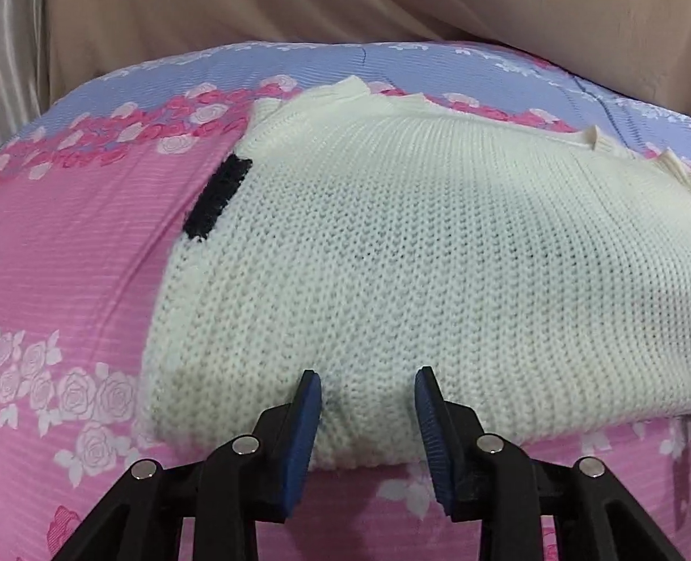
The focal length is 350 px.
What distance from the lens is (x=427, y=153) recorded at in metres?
0.173

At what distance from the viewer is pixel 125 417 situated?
123 millimetres

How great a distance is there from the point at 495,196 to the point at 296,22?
531mm

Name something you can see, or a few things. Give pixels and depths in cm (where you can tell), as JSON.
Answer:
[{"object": "cream knit sweater", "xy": [423, 261], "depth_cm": 13.2}, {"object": "pink-and-blue floral bedsheet", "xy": [37, 273]}]

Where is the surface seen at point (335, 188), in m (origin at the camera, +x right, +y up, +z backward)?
(-0.005, 0.041, -0.152)

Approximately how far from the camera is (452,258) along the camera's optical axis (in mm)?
132

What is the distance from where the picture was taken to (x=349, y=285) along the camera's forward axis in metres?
0.127

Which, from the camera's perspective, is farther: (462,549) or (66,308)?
(66,308)

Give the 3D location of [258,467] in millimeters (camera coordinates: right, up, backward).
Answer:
(-21, -43, -71)

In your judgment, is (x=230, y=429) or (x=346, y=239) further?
(x=346, y=239)

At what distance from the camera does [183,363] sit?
10.9cm

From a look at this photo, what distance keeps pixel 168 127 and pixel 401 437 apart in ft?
1.047

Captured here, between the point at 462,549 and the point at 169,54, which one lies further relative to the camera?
the point at 169,54

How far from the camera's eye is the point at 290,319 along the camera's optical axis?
0.395ft

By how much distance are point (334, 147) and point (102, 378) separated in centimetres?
16.5

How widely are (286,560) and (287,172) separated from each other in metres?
0.162

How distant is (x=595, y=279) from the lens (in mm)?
123

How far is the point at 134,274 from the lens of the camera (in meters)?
0.171
